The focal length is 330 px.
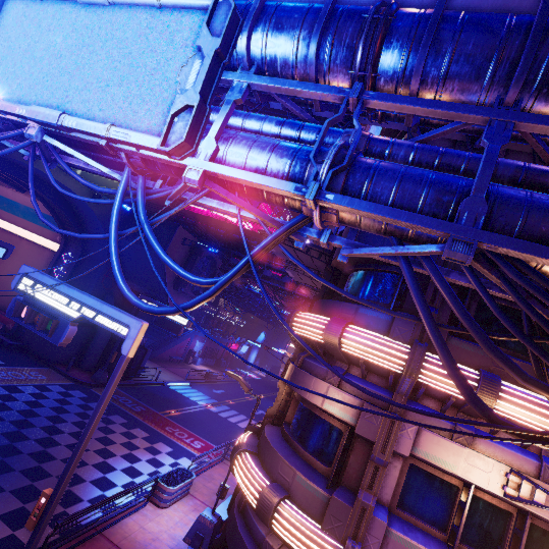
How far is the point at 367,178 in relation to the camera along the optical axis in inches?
228

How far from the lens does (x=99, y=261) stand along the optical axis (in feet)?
89.3

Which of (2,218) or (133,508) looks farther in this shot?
(2,218)

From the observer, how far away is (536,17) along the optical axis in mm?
4873

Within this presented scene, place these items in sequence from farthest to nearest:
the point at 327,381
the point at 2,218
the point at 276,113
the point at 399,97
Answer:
the point at 2,218 → the point at 276,113 → the point at 327,381 → the point at 399,97

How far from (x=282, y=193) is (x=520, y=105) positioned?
13.5 feet

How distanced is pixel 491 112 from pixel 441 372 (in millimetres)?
5475

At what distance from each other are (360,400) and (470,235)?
17.0 ft

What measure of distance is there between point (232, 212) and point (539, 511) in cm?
958

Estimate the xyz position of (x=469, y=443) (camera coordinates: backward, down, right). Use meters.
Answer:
(-7.58, 4.02, 4.64)

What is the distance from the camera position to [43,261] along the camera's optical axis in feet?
96.6

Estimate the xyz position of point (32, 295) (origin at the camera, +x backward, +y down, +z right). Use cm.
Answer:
(-1064, 68, -768)

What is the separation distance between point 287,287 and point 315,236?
31970mm

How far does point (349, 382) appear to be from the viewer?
547cm

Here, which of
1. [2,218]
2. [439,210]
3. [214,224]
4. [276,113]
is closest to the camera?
[439,210]

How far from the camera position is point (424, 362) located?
7.69 meters

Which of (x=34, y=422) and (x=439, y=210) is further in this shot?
(x=34, y=422)

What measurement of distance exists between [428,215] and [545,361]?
8.99ft

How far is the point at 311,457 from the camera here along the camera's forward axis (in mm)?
8937

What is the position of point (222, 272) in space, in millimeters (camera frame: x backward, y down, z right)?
(-34871, -212, -5437)

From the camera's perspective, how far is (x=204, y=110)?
5992 millimetres

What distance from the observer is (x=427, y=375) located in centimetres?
763

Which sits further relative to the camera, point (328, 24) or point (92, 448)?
point (92, 448)
